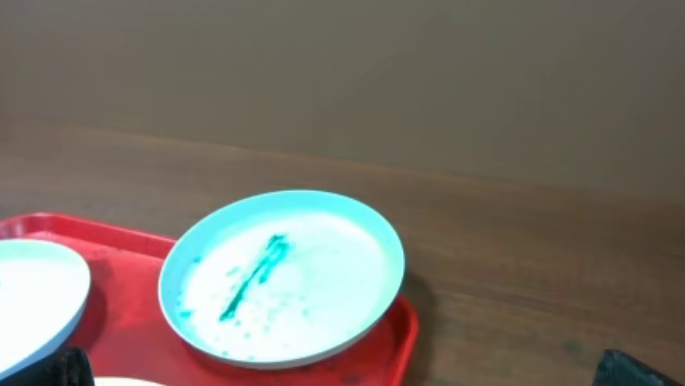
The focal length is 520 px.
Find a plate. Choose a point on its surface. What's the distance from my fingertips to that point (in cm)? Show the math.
Where the fingertips would meet: pixel (341, 373), depth ≈ 9.5 cm
Plate: pixel (280, 277), depth ≈ 40.2 cm
Ahead = object depth - fingertip depth = 40.2 - 9.5 = 30.7 cm
Right of the fingertips ≈ -4.7 cm
Down from the fingertips ≈ 3.9 cm
Total distance = √(ahead² + right² + down²) = √(30.7² + (-4.7)² + 3.9²) = 31.3 cm
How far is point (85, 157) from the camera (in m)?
0.676
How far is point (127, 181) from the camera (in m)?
0.608
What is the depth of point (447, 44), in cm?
56.7
